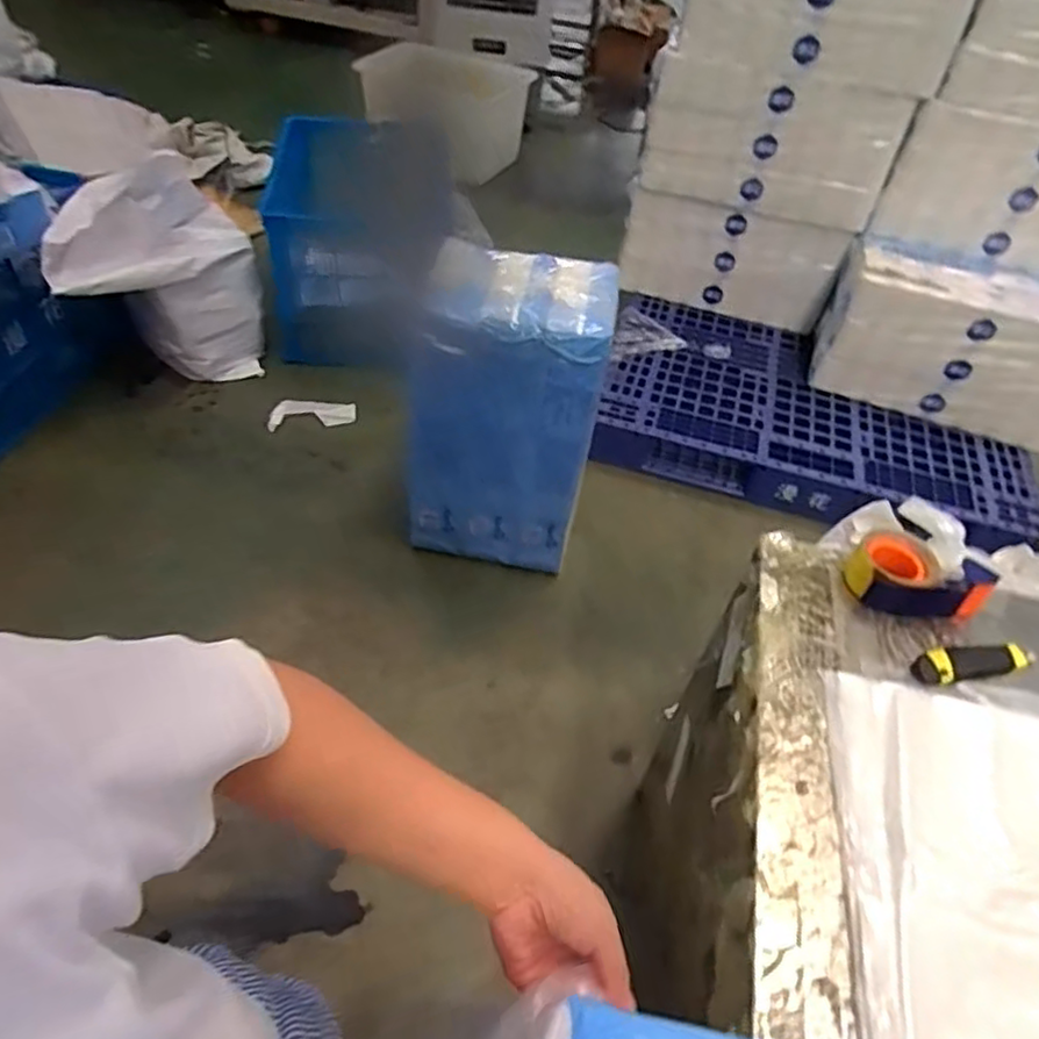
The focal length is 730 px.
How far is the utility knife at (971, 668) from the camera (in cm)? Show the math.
Edges: (909, 669), (1034, 659)
True size across the view ~ 14.3 cm
Apparent size = sqrt((1034 - 909)**2 + (669 - 659)**2) = 125 px
Distance from the camera = focal length * true size / apparent size = 730 * 14.3 / 125 = 83.5 cm
